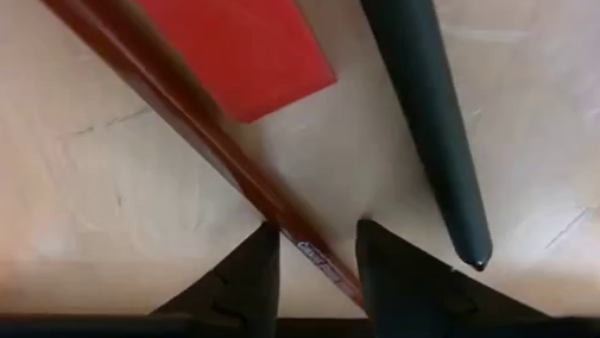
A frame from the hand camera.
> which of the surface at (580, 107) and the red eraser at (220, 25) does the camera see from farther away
surface at (580, 107)
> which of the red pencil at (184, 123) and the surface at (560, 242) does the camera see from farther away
surface at (560, 242)
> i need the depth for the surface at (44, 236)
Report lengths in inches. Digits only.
3.6
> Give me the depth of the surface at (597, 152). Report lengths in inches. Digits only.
3.4
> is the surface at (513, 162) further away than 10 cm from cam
No
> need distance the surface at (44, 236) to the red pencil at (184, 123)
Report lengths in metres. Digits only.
0.052
